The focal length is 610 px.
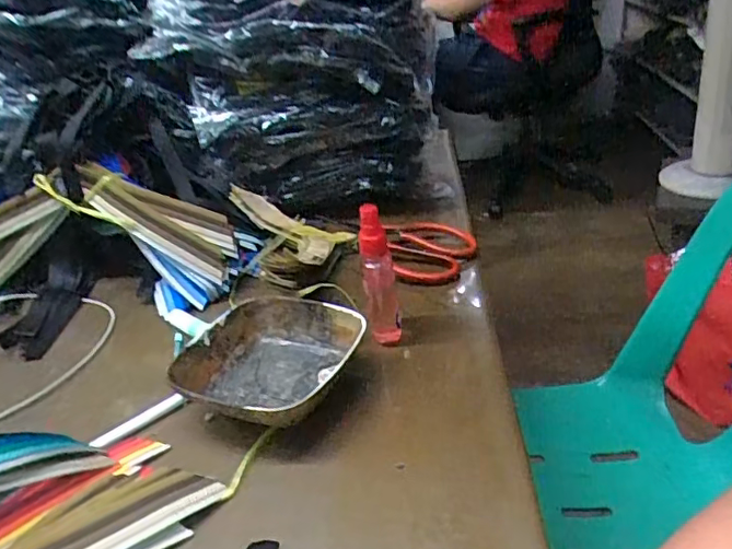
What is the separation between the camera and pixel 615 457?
0.78m

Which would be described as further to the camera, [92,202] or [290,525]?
[92,202]

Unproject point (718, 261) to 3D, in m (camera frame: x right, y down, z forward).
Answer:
(0.431, -0.015, 0.735)

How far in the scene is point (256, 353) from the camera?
50.4 cm

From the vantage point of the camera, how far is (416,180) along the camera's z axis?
29.44 inches

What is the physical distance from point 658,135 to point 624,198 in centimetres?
29.0

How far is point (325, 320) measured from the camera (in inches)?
19.65

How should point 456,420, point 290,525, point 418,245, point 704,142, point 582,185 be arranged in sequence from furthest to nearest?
point 582,185 → point 704,142 → point 418,245 → point 456,420 → point 290,525

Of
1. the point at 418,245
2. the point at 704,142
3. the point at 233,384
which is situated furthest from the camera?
the point at 704,142

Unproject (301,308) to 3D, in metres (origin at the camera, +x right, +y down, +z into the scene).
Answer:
(-0.054, 0.029, 0.511)

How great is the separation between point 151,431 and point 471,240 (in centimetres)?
35.7

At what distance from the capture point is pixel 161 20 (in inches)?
25.28

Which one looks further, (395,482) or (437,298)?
(437,298)

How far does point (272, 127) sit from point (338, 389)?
1.079 feet

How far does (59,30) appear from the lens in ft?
2.23

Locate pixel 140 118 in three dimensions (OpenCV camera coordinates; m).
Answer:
(-0.243, -0.168, 0.661)

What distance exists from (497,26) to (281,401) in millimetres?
1851

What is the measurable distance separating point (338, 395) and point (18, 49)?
22.45 inches

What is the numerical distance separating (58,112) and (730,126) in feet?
5.54

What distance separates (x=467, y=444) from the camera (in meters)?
0.41

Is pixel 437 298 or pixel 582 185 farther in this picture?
pixel 582 185

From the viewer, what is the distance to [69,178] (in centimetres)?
60.8

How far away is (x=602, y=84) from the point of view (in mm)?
2089
